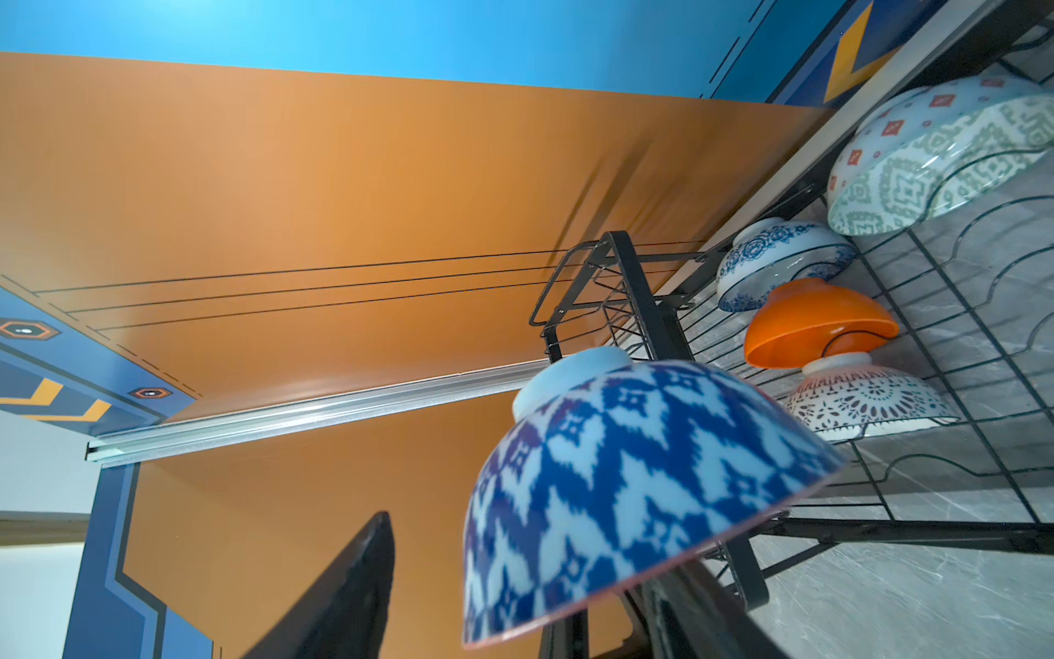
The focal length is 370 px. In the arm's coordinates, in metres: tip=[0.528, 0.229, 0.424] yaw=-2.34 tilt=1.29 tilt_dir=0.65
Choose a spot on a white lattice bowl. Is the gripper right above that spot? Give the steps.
White lattice bowl: pixel (854, 399)
Where the gripper would land: (510, 531)
Gap right in the picture ≈ -0.093 m (measured in the arm's xy plane; from this camera angle, the point appears right of the landing spot)
Gap up in the picture ≈ -0.065 m (measured in the arm's xy plane; from this camera angle, the point appears above the landing spot)
Picture right, in the arm's axes = (cos(yaw), sin(yaw)) = (cos(-2.34), sin(-2.34)) = (-0.696, -0.718)
Picture up, in the arm's axes = (-sin(yaw), cos(yaw)) = (0.718, -0.696)
Move = gap right * picture right + gap up * picture up = -0.093 * (-0.696, -0.718) + (-0.065) * (0.718, -0.696) = (0.018, 0.112) m
New position = tip + move = (0.528, 0.229) + (0.018, 0.112) = (0.546, 0.341) m
Distance to move = sqrt(0.018^2 + 0.112^2) = 0.113 m
Lined up (within 0.02 m)? 0.113 >= 0.02, so no
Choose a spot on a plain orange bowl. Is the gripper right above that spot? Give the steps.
Plain orange bowl: pixel (814, 321)
Where the gripper would land: (510, 531)
Gap right in the picture ≈ -0.133 m (measured in the arm's xy plane; from this camera angle, the point appears right of the landing spot)
Gap up in the picture ≈ -0.019 m (measured in the arm's xy plane; from this camera angle, the point appears above the landing spot)
Picture right, in the arm's axes = (cos(yaw), sin(yaw)) = (cos(-2.34), sin(-2.34)) = (-0.696, -0.718)
Picture up, in the arm's axes = (-sin(yaw), cos(yaw)) = (0.718, -0.696)
Move = gap right * picture right + gap up * picture up = -0.133 * (-0.696, -0.718) + (-0.019) * (0.718, -0.696) = (0.079, 0.109) m
New position = tip + move = (0.528, 0.229) + (0.079, 0.109) = (0.607, 0.338) m
Distance to move = sqrt(0.079^2 + 0.109^2) = 0.135 m
Lined up (within 0.02 m)? 0.135 >= 0.02, so no
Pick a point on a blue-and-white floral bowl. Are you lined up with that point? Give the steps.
Blue-and-white floral bowl: pixel (781, 250)
Where the gripper would land: (510, 531)
Gap right in the picture ≈ -0.171 m (measured in the arm's xy plane; from this camera angle, the point appears right of the landing spot)
Gap up in the picture ≈ 0.029 m
Picture right, in the arm's axes = (cos(yaw), sin(yaw)) = (cos(-2.34), sin(-2.34)) = (-0.696, -0.718)
Picture up, in the arm's axes = (-sin(yaw), cos(yaw)) = (0.718, -0.696)
Move = gap right * picture right + gap up * picture up = -0.171 * (-0.696, -0.718) + 0.029 * (0.718, -0.696) = (0.140, 0.103) m
New position = tip + move = (0.528, 0.229) + (0.140, 0.103) = (0.668, 0.332) m
Distance to move = sqrt(0.140^2 + 0.103^2) = 0.174 m
Lined up (within 0.02 m)? 0.174 >= 0.02, so no
